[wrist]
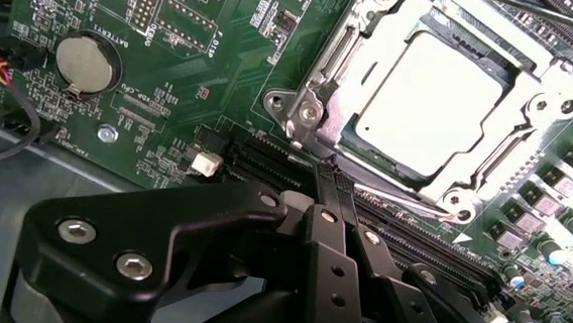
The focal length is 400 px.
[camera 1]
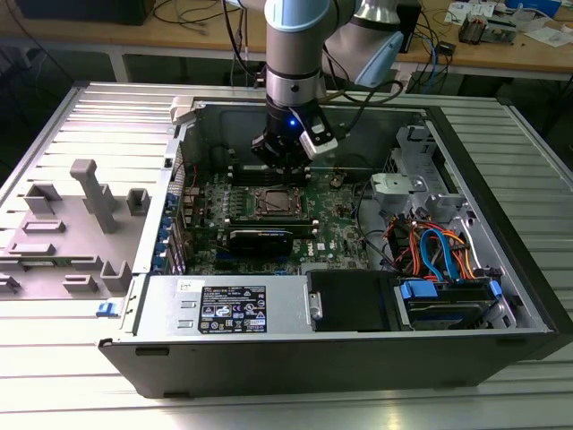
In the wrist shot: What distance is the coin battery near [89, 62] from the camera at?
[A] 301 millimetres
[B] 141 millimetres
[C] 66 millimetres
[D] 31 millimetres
[B]
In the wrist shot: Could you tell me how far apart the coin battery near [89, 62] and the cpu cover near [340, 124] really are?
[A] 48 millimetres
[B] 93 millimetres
[B]
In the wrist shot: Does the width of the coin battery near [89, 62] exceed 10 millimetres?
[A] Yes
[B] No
[A]
